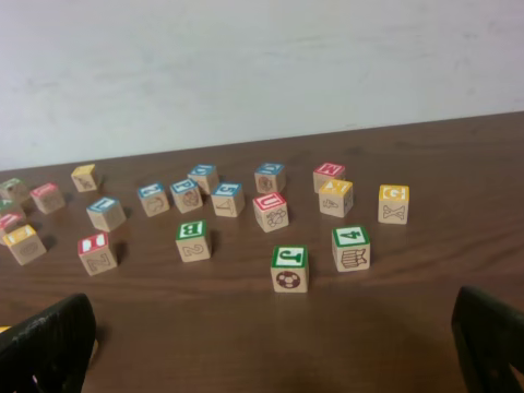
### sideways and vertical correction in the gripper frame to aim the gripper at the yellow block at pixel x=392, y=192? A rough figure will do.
Right: 133mm; down: 83mm.

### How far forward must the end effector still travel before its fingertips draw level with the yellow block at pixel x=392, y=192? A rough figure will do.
Roughly 273mm.

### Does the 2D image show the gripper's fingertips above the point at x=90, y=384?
Yes.

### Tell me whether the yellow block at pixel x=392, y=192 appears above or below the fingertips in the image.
Above.

